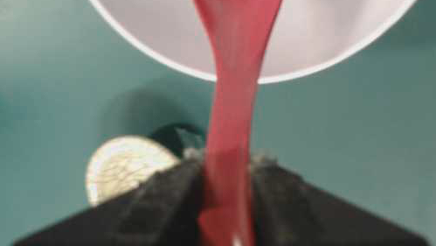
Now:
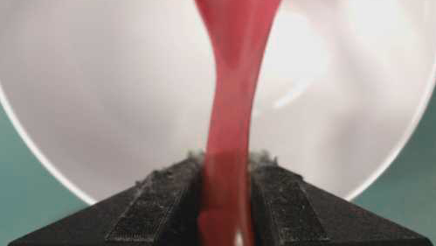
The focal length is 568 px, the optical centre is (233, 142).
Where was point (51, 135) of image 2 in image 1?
out of view
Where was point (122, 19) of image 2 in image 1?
out of view
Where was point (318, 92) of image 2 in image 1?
out of view
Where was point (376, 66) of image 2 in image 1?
out of view
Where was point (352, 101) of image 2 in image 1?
out of view
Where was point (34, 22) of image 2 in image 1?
out of view
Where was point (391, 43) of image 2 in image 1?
out of view
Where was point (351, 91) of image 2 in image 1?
out of view
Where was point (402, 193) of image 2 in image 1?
out of view
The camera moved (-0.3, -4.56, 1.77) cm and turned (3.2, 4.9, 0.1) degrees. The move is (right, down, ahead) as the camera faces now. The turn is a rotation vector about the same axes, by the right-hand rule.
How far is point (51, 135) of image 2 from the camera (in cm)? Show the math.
Same point in image 1: out of view, so can't triangulate
Depth by eye ≈ 20.6 cm
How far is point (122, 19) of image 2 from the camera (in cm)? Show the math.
Same point in image 1: out of view, so can't triangulate
Depth by eye ≈ 22.6 cm
